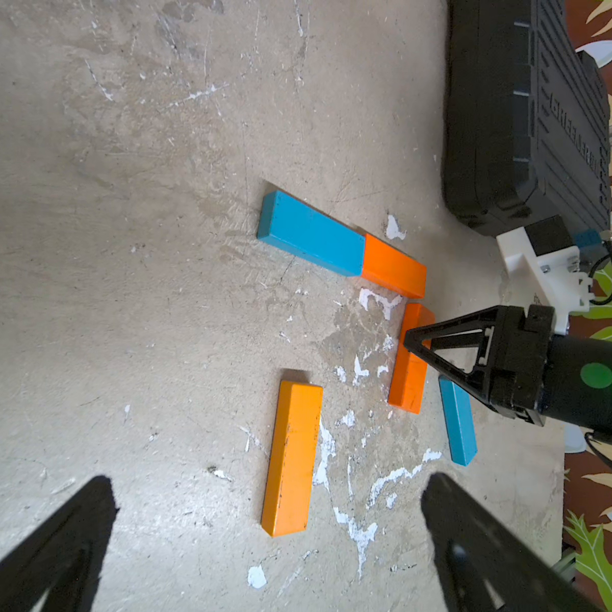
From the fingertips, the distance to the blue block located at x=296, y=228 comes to 163 millimetres.
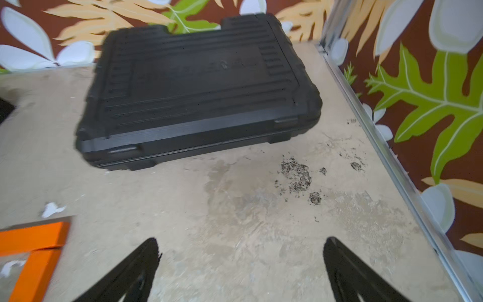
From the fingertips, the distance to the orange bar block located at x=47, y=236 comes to 297 millimetres.
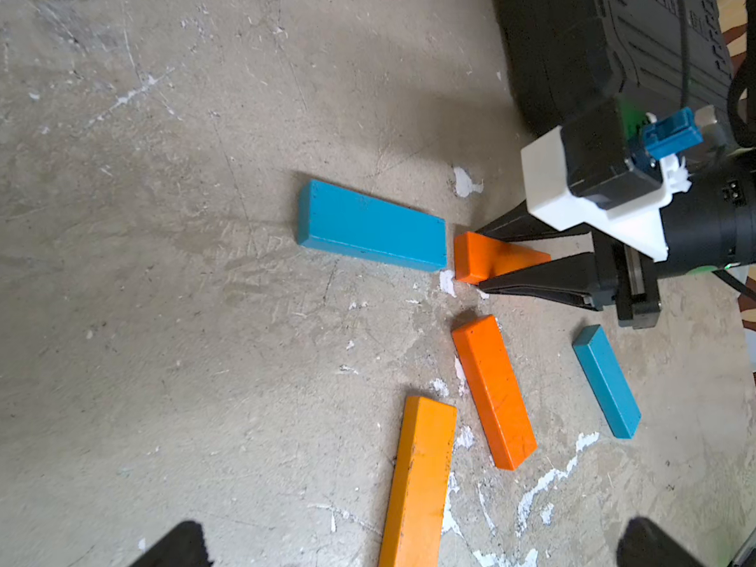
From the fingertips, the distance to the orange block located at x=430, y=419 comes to 140 millimetres.
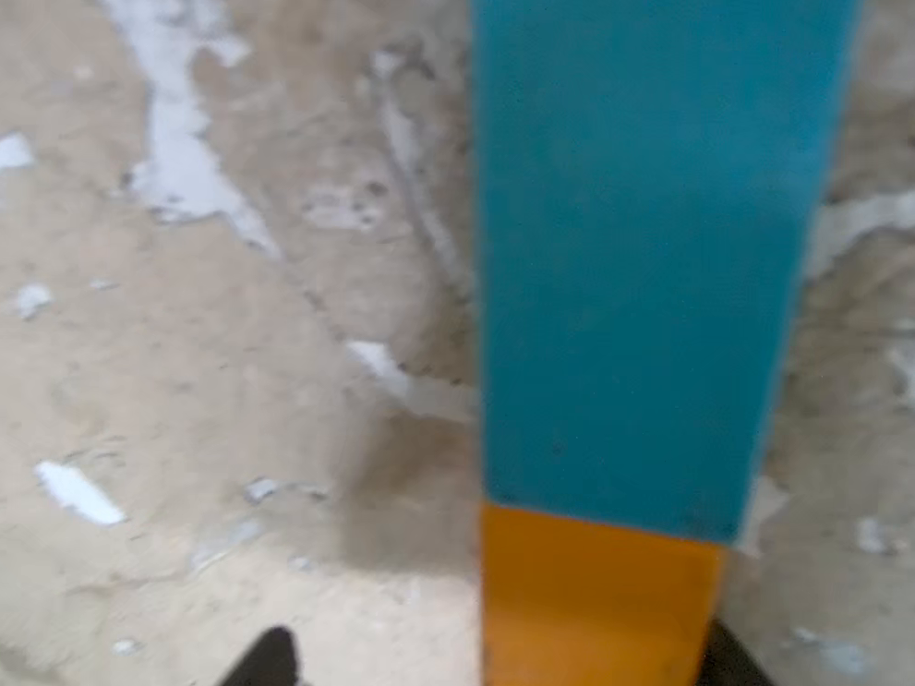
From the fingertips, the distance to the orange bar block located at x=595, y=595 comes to 29 millimetres.
